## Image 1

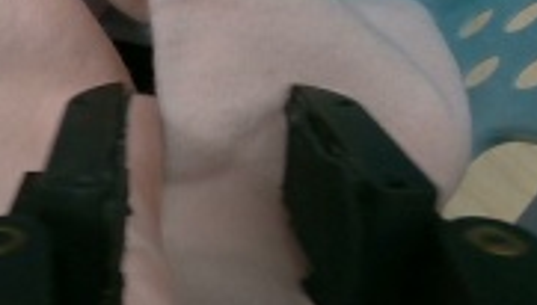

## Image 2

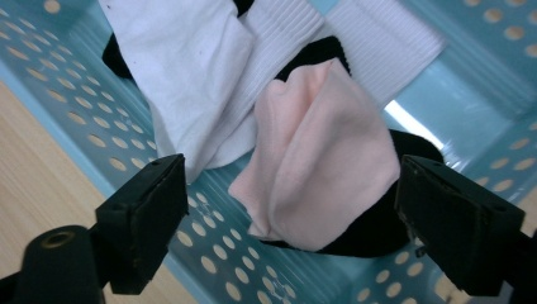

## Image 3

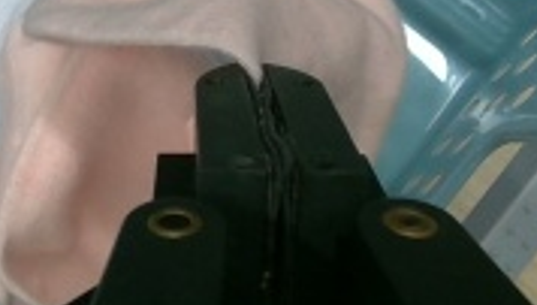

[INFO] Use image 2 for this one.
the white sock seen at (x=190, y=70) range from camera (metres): 0.160
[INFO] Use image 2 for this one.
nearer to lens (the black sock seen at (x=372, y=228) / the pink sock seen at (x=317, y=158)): pink sock
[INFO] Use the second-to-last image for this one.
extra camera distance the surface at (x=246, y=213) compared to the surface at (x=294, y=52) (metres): 0.031
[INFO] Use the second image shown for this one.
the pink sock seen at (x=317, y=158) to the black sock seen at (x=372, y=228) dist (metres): 0.068
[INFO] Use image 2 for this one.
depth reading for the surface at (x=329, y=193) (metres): 0.151
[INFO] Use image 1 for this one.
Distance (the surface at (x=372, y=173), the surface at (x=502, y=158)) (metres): 0.115
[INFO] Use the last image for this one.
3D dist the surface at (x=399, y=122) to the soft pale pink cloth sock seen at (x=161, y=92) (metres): 0.091
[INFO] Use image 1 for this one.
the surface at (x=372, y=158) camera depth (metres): 0.081
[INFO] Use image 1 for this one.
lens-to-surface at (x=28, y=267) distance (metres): 0.062
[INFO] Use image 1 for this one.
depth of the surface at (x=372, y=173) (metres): 0.078
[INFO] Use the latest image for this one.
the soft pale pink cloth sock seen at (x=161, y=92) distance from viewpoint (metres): 0.173
